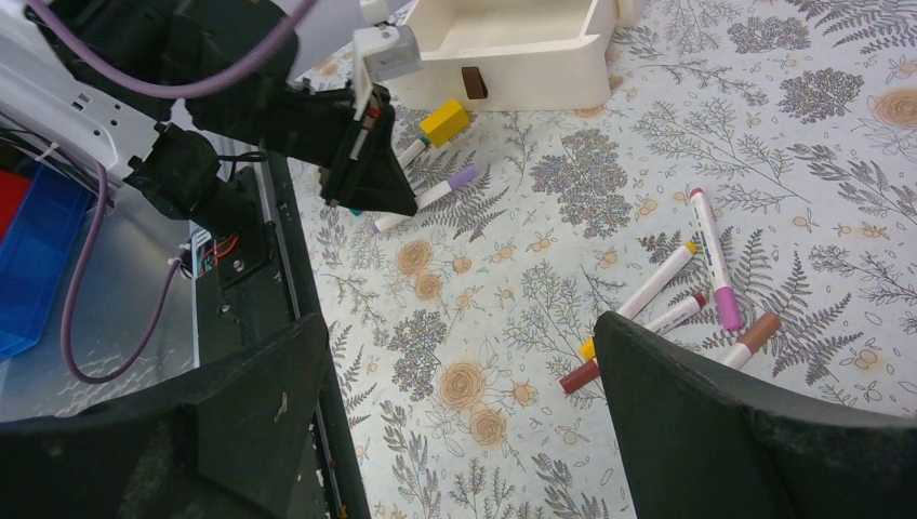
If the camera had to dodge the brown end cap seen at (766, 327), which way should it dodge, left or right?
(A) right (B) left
(B) left

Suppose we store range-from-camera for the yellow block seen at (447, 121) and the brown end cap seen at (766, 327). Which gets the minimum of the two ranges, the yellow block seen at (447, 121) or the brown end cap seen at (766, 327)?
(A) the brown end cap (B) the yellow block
(A) the brown end cap

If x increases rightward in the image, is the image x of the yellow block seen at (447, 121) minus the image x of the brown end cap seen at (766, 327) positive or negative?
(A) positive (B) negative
(B) negative

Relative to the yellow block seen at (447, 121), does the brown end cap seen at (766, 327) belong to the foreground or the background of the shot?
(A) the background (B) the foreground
(B) the foreground

